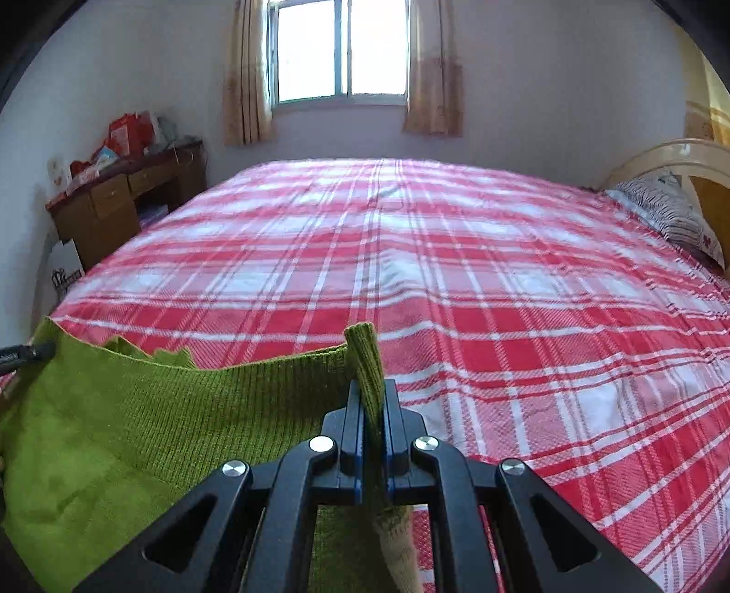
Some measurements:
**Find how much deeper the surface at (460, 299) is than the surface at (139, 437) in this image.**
12.9 cm

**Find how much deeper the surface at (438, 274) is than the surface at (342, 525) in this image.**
18.9 cm

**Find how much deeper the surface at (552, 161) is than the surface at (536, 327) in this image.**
127.5 cm

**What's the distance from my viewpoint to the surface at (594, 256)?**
33.5 cm

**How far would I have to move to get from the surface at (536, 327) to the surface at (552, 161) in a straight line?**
197.5 cm

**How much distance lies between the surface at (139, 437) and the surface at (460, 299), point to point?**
27.4 cm

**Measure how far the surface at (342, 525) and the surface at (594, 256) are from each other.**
47.4 cm

